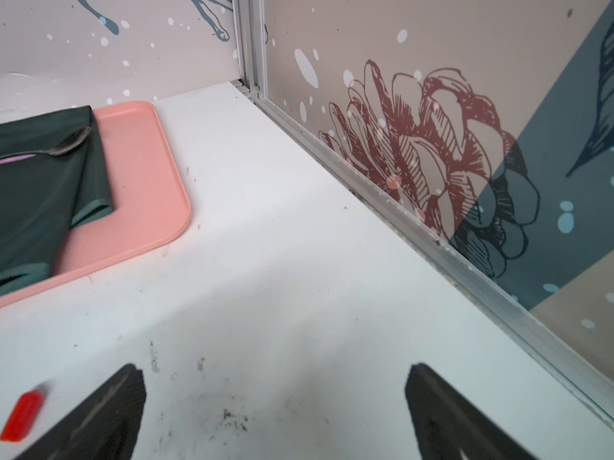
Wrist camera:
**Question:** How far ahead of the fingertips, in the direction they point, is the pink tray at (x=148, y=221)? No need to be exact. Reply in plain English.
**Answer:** Close to 7 inches.

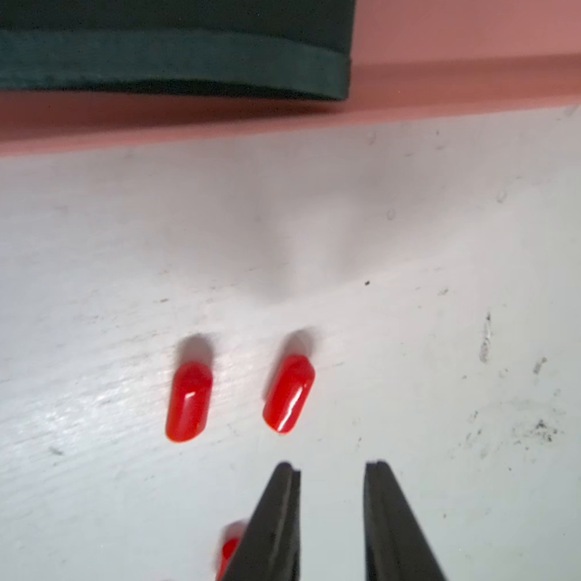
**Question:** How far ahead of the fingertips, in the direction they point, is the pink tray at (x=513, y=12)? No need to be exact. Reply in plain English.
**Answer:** Close to 2 inches.

